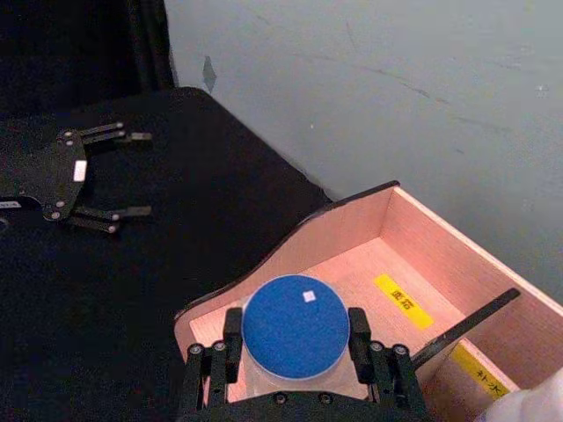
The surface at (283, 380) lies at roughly 14.1 centimetres from the camera.
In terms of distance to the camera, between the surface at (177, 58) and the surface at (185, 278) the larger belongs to the surface at (177, 58).
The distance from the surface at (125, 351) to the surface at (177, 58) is 72.3 centimetres.
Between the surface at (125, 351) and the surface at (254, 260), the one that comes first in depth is the surface at (125, 351).
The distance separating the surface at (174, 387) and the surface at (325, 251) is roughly 16.8 centimetres.
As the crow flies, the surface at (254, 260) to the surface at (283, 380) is 25.2 centimetres.
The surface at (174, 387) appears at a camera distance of 28.4 centimetres.
